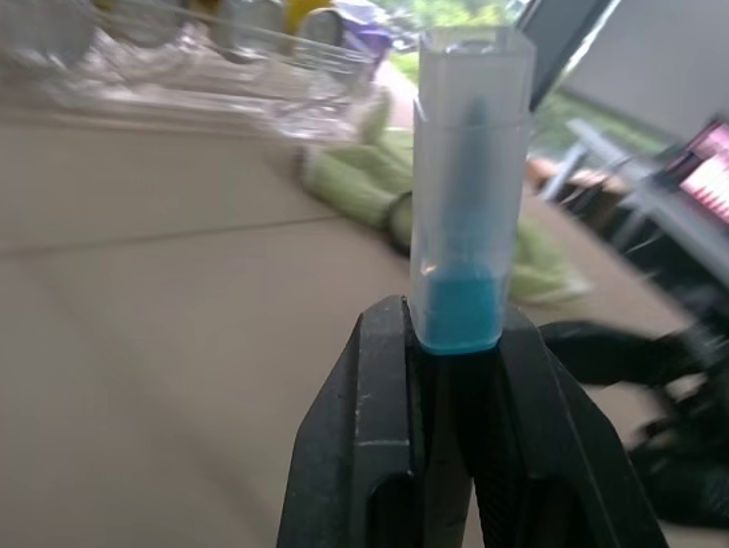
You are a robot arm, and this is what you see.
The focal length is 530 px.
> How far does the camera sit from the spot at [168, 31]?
32.0 centimetres.
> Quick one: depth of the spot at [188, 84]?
36.1 centimetres.
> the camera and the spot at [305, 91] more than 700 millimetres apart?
No.
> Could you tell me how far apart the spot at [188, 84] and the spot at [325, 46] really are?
11.1 centimetres.
